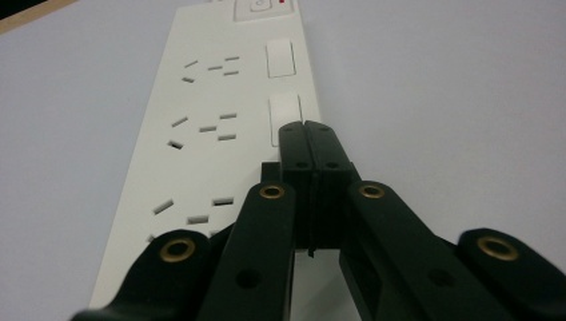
point (172, 296) observed depth	50 mm
point (184, 232) depth from viewpoint	66 mm
point (184, 232) / point (415, 70) distance	174 mm
Euclidean distance point (38, 258) to point (63, 256)	13 mm
point (38, 258) depth estimate	137 mm
nearer to lens (point (56, 202) / point (429, 32))	Point (56, 202)
camera distance point (415, 70) minus point (63, 256)	47 mm
